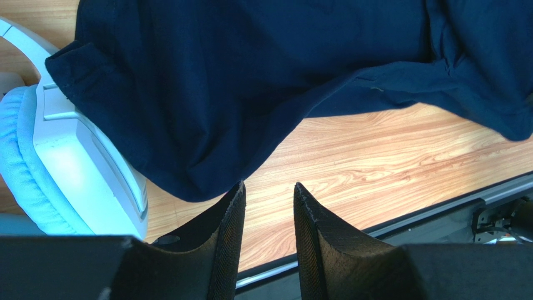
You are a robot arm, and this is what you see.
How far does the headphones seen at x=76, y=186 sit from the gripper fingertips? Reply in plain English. The separation between the fingertips and the headphones seen at x=76, y=186 measures 10.4 cm.
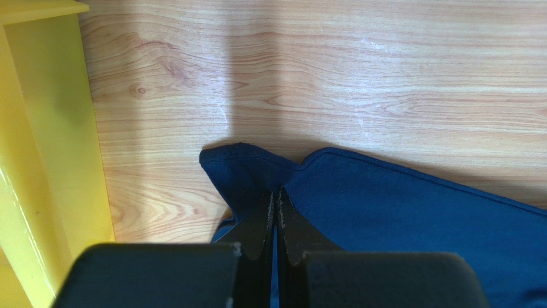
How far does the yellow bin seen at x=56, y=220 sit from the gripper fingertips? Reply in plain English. The separation between the fingertips and the yellow bin seen at x=56, y=220 measures 9.3 cm.
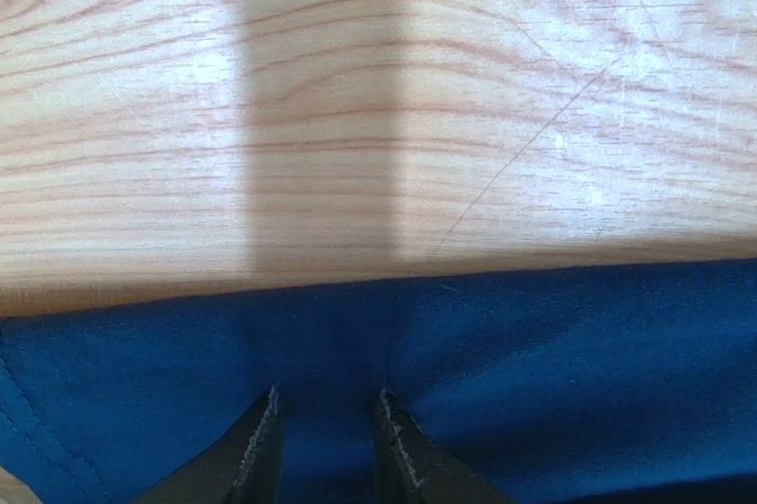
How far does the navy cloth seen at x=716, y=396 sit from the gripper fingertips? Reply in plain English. The separation between the fingertips and the navy cloth seen at x=716, y=396 measures 8.4 cm.
